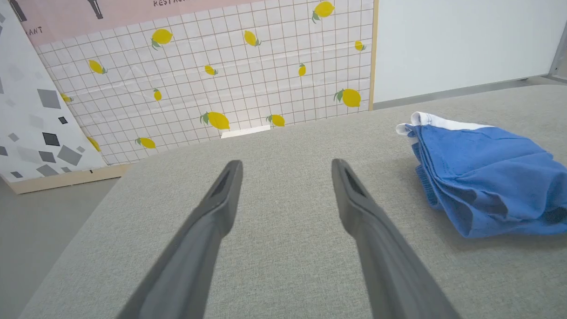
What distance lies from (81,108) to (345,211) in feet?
3.923

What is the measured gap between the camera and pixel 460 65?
1.144 metres

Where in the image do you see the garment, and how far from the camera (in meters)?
(488, 177), 0.226 meters

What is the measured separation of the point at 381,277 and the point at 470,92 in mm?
1583

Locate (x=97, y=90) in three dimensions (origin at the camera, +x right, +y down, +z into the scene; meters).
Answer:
(-0.742, -0.276, 0.858)

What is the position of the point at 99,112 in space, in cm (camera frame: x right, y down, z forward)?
(-77.4, -19.8, 90.6)

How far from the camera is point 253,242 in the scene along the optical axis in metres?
0.262

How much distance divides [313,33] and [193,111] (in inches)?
22.63

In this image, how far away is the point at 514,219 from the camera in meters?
0.196

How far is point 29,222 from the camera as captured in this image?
937mm

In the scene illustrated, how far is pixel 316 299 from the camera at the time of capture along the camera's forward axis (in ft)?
0.689

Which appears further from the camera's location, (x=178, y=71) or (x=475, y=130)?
(x=178, y=71)

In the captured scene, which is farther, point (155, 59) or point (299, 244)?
point (155, 59)

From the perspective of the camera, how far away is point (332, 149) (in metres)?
0.383

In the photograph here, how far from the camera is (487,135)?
27.9cm

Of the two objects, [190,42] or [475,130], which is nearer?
[475,130]

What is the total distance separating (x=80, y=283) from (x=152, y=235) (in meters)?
0.094

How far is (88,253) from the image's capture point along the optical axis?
0.298 m
